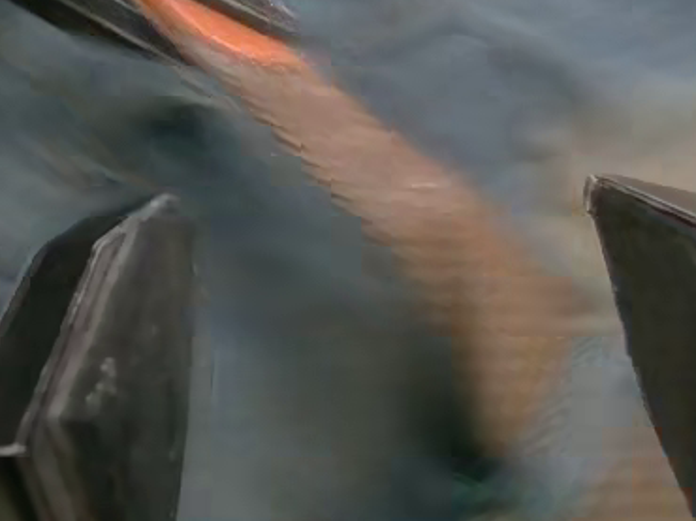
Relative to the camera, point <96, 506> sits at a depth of 2.5 inches.
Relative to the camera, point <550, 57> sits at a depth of 11.3 inches.
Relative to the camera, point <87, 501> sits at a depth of 2.4 inches.
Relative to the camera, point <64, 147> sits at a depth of 8.6 inches.
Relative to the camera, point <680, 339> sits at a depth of 3.1 inches.
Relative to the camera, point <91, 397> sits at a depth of 2.5 inches.
